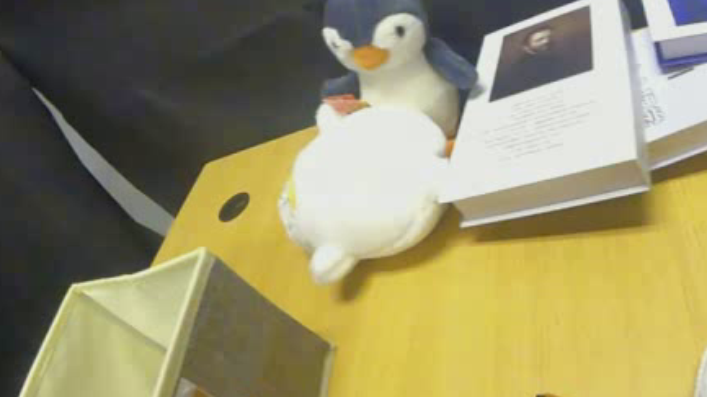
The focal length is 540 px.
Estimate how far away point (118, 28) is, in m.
0.769
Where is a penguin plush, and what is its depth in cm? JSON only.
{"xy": [405, 64], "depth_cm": 49.6}
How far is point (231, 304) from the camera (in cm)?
35.4
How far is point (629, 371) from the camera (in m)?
0.310
